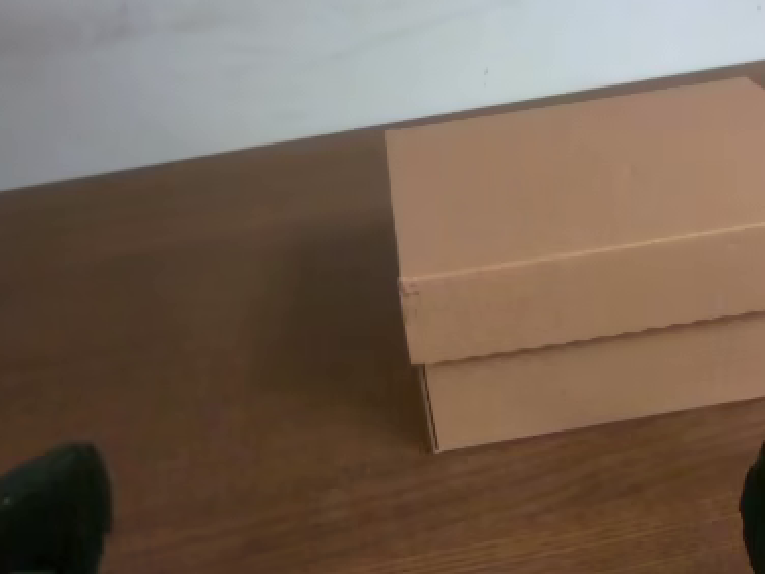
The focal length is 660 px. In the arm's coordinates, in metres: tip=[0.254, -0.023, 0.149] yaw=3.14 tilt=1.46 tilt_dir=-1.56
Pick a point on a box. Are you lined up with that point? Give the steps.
Box: at (654, 239)
Spot straight below the gripper: below the picture
Error right in the picture ≈ 0.073 m
Error up in the picture ≈ 0.140 m
Picture right, in the arm's axes = (cos(yaw), sin(yaw)) = (cos(3.14), sin(3.14)) = (-1.000, 0.002)
Picture up, in the arm's axes = (-sin(yaw), cos(yaw)) = (-0.002, -1.000)
Move = error right * picture right + error up * picture up = 0.073 * (-1.000, 0.002) + 0.140 * (-0.002, -1.000) = (-0.073, -0.140) m
Target = tip + move = (0.254, -0.023) + (-0.073, -0.140) = (0.181, -0.163) m
Distance to move = sqrt((-0.073)^2 + (-0.140)^2) = 0.158 m
Lined up (within 0.02 m)? 0.158 >= 0.02, so no
